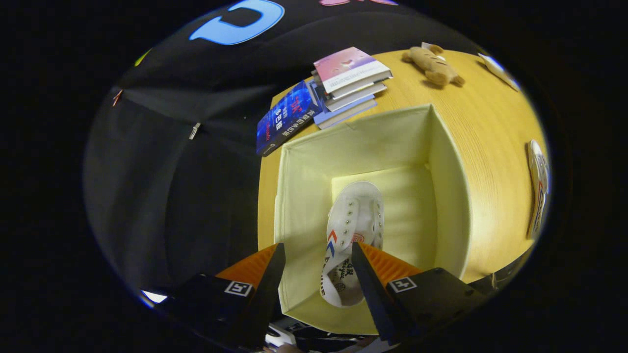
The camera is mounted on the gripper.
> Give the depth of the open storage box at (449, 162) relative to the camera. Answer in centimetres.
12.1
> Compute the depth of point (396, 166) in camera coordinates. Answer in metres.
0.265
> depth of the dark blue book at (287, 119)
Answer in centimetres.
40.6
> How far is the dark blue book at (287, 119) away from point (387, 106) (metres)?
0.266
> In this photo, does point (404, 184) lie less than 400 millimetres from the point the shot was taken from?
Yes.
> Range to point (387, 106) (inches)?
12.7
